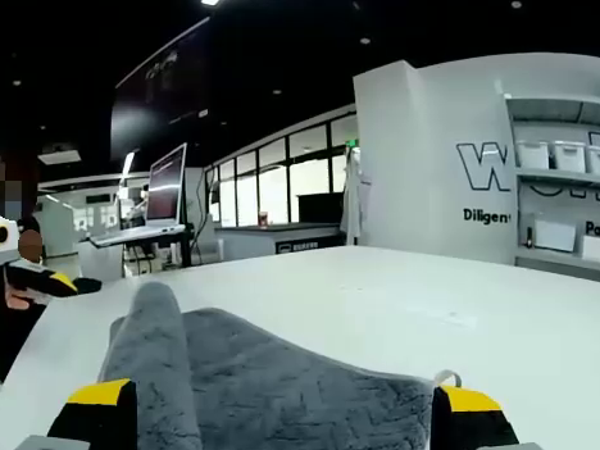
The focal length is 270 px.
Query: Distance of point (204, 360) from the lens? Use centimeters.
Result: 23.3
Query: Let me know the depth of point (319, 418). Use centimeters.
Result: 15.1
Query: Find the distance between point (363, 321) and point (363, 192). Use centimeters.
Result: 252.6
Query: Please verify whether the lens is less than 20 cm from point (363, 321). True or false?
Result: false
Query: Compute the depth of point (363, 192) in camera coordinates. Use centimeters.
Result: 278.3
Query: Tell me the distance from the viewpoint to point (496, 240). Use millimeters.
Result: 2019
